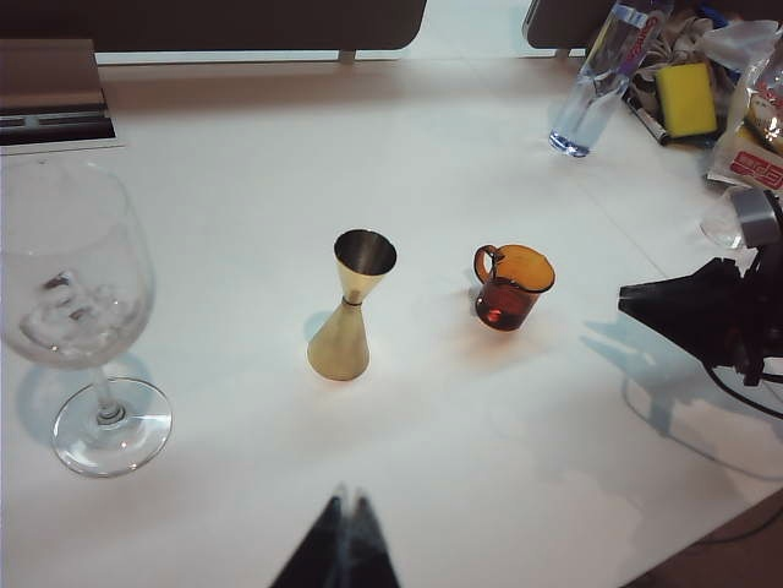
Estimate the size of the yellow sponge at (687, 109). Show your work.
Physical size ≈ 10.3 cm
Endpoints: (679, 65), (692, 134)
Size in pixels = √((692 - 679)² + (134 - 65)²) = 70 px
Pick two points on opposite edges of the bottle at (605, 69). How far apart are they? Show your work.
Physical size ≈ 5.8 cm
Endpoints: (588, 59), (629, 83)
Size in pixels = √((629 - 588)² + (83 - 59)²) = 48 px
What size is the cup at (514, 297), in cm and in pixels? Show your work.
Physical size ≈ 7.8 cm
Endpoints: (514, 245), (514, 328)
Size in pixels = 328 - 245 = 83 px
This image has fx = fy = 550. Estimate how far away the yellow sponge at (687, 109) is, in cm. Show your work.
Depth = focal length × physical size / size in pixels = 550 × 10.3 / 70 = 80.9 cm
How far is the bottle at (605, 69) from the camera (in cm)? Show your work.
Depth = focal length × physical size / size in pixels = 550 × 5.8 / 48 = 66.5 cm
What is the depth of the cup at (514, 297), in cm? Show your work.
Depth = focal length × physical size / size in pixels = 550 × 7.8 / 83 = 51.7 cm
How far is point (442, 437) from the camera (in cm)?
43.6
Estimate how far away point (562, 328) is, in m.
0.543
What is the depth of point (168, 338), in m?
0.438
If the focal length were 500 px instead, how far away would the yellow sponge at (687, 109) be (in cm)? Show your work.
Depth = focal length × physical size / size in pixels = 500 × 10.3 / 70 = 73.6 cm
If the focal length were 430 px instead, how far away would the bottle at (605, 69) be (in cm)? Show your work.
Depth = focal length × physical size / size in pixels = 430 × 5.8 / 48 = 52.0 cm
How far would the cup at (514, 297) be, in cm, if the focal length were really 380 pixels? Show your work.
Depth = focal length × physical size / size in pixels = 380 × 7.8 / 83 = 35.7 cm
